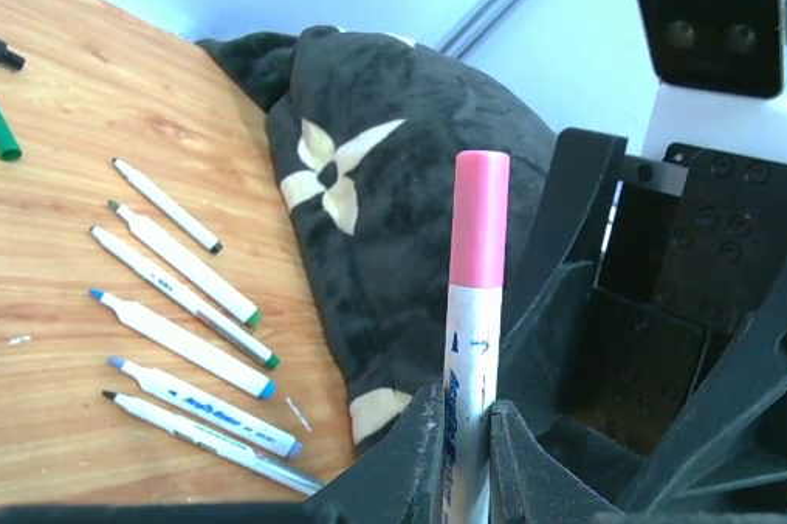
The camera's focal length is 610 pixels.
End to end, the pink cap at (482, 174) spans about 0.029 m.
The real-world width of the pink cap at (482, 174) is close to 0.012 m.
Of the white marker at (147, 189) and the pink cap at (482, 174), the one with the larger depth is the white marker.
